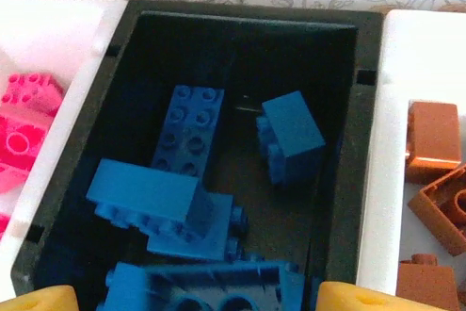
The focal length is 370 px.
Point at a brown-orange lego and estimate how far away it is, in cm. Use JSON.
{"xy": [433, 153], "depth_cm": 16.9}
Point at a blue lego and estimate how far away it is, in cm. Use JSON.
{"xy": [291, 141], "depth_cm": 16.9}
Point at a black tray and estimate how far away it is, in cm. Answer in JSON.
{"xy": [260, 54], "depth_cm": 18.2}
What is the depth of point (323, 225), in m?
0.145
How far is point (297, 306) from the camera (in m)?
0.149
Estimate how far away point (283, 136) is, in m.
0.171
